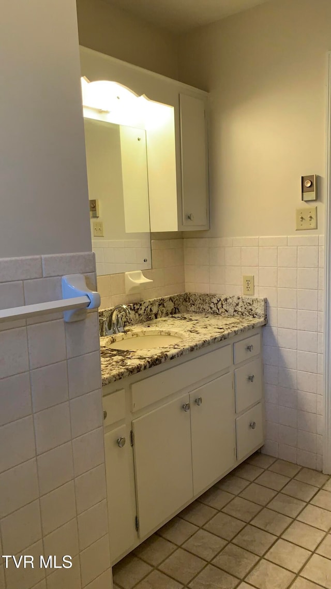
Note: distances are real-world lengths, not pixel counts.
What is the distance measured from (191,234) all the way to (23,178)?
5.65ft

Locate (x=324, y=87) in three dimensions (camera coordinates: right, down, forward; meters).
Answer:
(0.76, -0.98, 2.09)

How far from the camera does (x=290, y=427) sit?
242 centimetres

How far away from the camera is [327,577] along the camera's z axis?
1.63 m

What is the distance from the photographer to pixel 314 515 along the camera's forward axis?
6.55 ft

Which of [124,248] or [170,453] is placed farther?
[124,248]

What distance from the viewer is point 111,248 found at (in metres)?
2.18

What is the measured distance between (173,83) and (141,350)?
4.59 feet

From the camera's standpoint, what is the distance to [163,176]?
2.36 metres

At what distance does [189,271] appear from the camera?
275cm

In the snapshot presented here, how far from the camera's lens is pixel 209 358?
2066mm

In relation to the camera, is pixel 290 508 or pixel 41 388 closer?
pixel 41 388

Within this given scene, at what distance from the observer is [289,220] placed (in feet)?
7.47

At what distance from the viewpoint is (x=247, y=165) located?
2393 mm

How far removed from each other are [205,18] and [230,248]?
49.1 inches

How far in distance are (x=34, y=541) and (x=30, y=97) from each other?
3.56ft

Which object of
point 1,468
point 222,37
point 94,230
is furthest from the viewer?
point 222,37

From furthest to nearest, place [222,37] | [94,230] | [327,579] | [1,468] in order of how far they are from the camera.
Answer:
[222,37], [94,230], [327,579], [1,468]

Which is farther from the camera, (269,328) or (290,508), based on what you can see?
(269,328)

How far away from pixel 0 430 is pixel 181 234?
1903 mm

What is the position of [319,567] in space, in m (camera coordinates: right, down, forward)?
(0.59, 1.05, 1.69)

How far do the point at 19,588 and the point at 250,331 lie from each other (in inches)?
62.9

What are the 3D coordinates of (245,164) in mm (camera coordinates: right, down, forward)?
(440, -712, 2400)
